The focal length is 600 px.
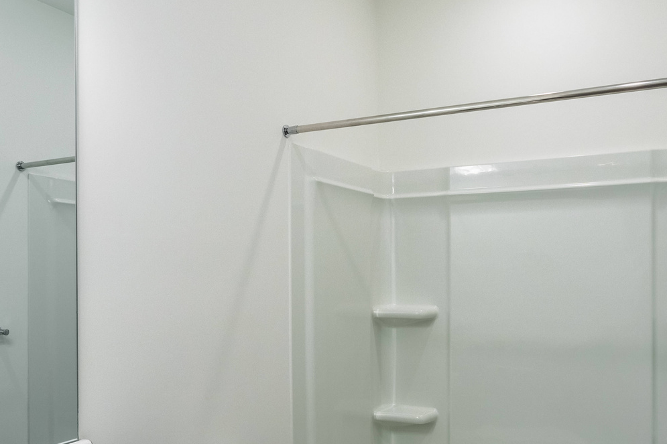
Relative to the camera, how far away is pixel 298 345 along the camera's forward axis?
7.16ft

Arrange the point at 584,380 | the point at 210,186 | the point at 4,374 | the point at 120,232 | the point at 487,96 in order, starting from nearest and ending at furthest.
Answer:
the point at 4,374 < the point at 120,232 < the point at 210,186 < the point at 584,380 < the point at 487,96

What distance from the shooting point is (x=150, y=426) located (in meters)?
1.53

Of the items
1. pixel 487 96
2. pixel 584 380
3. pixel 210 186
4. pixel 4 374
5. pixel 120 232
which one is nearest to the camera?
pixel 4 374

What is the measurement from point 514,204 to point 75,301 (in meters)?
1.70

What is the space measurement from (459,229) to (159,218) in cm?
134

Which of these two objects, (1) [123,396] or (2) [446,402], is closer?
(1) [123,396]

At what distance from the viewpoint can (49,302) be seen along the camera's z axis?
136 centimetres

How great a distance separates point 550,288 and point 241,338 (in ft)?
4.05

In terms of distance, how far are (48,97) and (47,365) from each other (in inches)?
23.5

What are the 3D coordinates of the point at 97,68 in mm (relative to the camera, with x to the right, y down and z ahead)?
(-553, -351, 1517)

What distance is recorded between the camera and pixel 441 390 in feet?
8.21

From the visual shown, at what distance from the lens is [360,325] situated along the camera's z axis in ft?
8.17

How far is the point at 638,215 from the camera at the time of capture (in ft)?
7.21

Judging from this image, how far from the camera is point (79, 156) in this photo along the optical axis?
4.75ft

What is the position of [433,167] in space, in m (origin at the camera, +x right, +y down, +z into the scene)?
(0.45, -0.23, 2.67)

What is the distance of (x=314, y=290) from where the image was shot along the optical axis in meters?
2.23

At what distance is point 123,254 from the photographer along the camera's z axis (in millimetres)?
1521

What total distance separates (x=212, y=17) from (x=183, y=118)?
36 cm

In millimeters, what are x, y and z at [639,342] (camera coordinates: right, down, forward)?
(1149, 455, 2143)

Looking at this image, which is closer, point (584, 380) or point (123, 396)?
point (123, 396)

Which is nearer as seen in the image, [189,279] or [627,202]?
[189,279]

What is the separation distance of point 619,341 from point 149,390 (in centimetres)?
169
